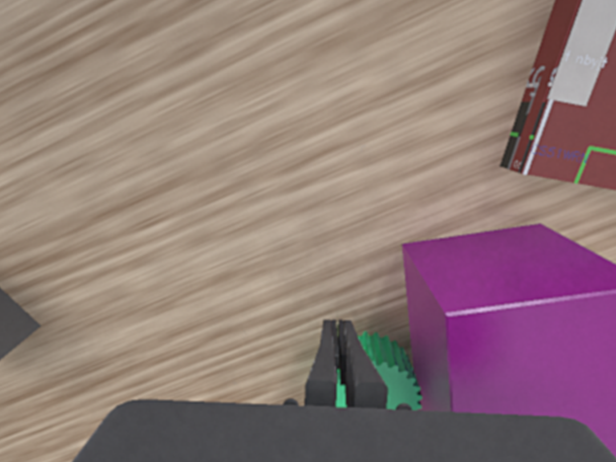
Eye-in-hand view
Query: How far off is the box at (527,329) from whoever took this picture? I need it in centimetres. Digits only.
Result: 12.4
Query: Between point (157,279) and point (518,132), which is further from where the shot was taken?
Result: point (157,279)
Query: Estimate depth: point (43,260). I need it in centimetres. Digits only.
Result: 18.8
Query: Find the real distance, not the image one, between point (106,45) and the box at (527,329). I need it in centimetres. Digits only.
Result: 20.2
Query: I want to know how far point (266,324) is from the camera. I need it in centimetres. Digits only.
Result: 20.0
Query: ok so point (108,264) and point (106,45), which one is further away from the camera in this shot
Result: point (108,264)
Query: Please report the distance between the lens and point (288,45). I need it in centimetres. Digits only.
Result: 15.0
